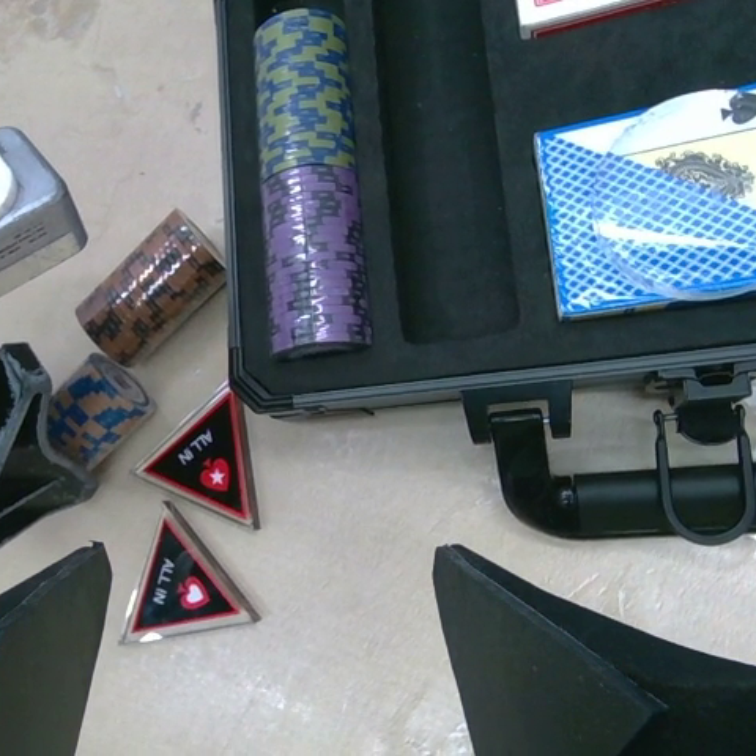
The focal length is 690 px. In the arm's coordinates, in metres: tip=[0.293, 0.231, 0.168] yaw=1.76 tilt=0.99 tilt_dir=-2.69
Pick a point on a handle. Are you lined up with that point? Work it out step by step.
Handle: pixel (704, 496)
Spot straight below the gripper: (408, 539)
Gap right in the image ≈ 0.107 m
Gap up in the image ≈ 0.014 m
Image right, in the arm's axes = (cos(yaw), sin(yaw)) = (cos(1.76), sin(1.76)) = (-0.188, 0.982)
Image up, in the arm's axes = (-sin(yaw), cos(yaw)) = (-0.982, -0.188)
Move = gap right × image right + gap up × image up = 0.107 × (-0.188, 0.982) + 0.014 × (-0.982, -0.188) = (-0.034, 0.102) m
New position = tip + move = (0.293, 0.231) + (-0.034, 0.102) = (0.259, 0.333) m
Length of the move = √((-0.034)² + 0.102²) = 0.108 m
Lined up (within 0.02 m)? 0.108 ≥ 0.02, so no
